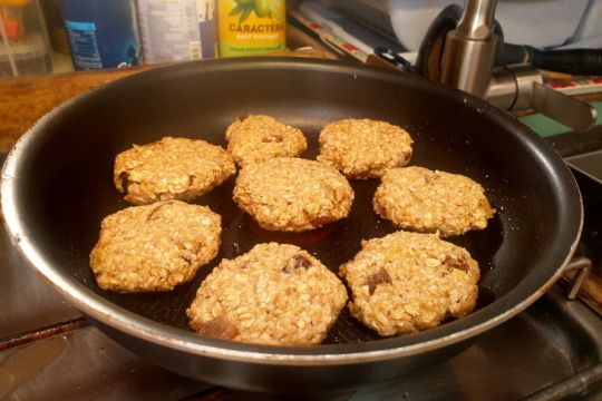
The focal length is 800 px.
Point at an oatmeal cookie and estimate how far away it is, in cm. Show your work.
Position in the image: (269, 297)
Edges: (191, 305), (346, 292)
Apparent size = √((346 - 191)² + (305 - 292)²) = 156 px
True size ≈ 7.2 cm
Distance = focal length · true size / apparent size = 800 · 7.2 / 156 = 36.9 cm
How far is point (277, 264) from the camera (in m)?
0.384
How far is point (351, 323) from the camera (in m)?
0.386
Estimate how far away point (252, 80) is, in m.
0.490
